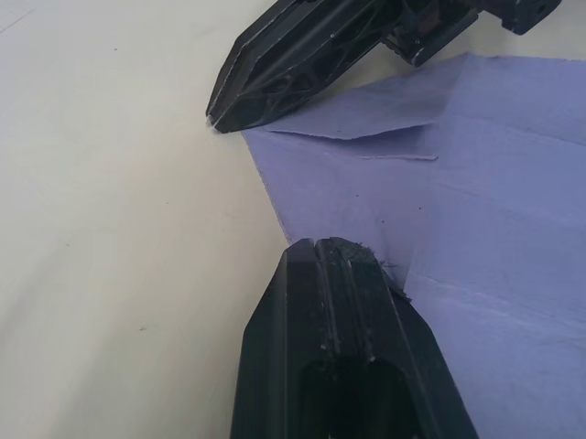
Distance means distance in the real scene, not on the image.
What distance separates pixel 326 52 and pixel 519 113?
66 millimetres

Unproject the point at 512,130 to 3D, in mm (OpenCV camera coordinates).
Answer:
(69, -28, 112)

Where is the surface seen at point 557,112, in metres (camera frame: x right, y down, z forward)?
(0.085, -0.034, 0.115)

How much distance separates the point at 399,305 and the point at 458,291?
2.5cm

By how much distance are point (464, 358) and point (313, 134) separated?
0.07 meters

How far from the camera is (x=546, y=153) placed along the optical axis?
0.11 meters

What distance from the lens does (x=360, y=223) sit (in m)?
0.10

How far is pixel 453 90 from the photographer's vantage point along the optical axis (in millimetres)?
121

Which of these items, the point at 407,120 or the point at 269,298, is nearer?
the point at 269,298

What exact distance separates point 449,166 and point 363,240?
0.03 meters

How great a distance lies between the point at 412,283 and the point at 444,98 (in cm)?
6.7

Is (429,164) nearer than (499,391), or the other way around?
(499,391)

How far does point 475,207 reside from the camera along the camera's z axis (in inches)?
3.74

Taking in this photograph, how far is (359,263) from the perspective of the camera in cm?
7.1

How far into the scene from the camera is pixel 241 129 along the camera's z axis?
4.88 inches

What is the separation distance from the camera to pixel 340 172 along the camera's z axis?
11.0 centimetres

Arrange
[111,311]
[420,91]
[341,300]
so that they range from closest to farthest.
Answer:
[341,300], [111,311], [420,91]

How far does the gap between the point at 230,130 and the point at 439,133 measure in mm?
68

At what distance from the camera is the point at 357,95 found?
0.411 ft

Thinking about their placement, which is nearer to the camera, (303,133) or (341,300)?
(341,300)

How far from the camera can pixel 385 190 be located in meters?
0.10

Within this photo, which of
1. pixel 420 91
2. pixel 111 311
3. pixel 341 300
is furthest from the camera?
pixel 420 91

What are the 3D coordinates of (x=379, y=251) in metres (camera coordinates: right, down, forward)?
(0.023, 0.009, 0.095)
